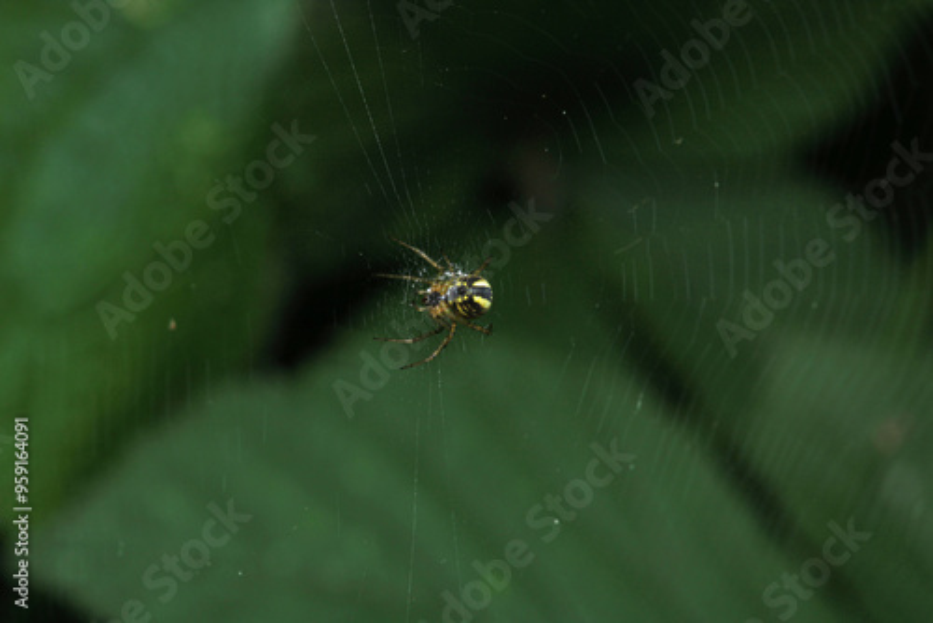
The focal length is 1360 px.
Please report the distance between the lens and the spider. Tell me briefly. It's roughly 12.6 centimeters from the lens.
